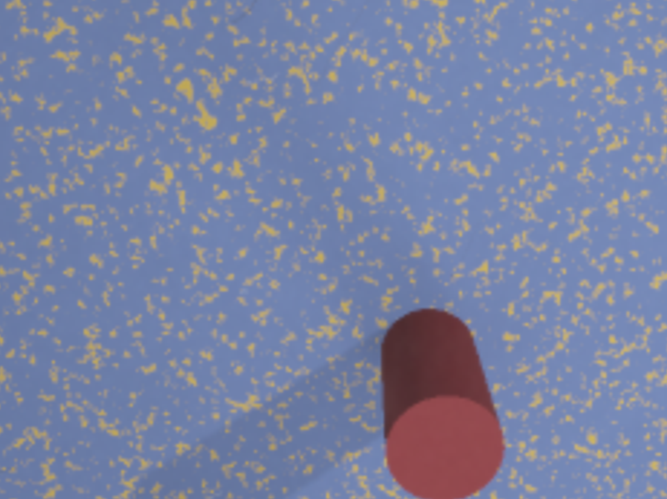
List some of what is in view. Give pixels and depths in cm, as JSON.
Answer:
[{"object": "cylinder", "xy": [437, 408], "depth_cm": 26.6}]

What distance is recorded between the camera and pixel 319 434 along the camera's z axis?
35.5cm

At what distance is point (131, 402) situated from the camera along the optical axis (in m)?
0.353

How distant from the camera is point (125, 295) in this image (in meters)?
0.342

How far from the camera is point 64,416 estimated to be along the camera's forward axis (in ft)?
1.167

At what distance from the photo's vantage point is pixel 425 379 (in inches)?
11.00

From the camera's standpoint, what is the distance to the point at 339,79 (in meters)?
0.318
